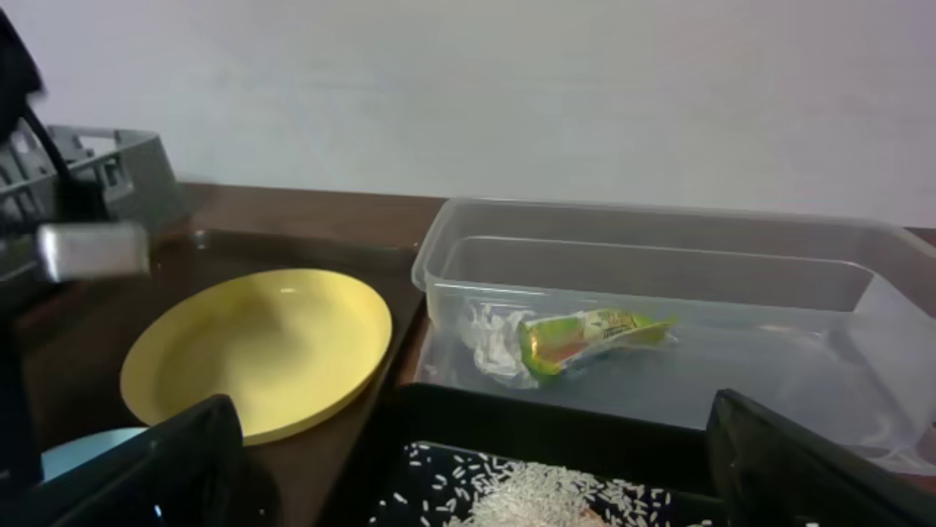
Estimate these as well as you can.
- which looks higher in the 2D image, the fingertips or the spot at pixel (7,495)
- The fingertips are higher in the 2D image.
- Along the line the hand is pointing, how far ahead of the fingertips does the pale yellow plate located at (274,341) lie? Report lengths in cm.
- 23.5 cm along the approach axis.
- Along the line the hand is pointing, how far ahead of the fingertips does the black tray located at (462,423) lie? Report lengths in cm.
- 14.2 cm along the approach axis.
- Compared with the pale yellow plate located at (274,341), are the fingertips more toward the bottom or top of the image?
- The fingertips are closer to the bottom edge than the pale yellow plate located at (274,341).
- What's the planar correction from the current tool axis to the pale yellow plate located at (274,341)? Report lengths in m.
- You'd move 0.149 m left and 0.138 m down.
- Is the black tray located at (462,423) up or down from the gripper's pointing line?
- It's down in the gripper's frame.
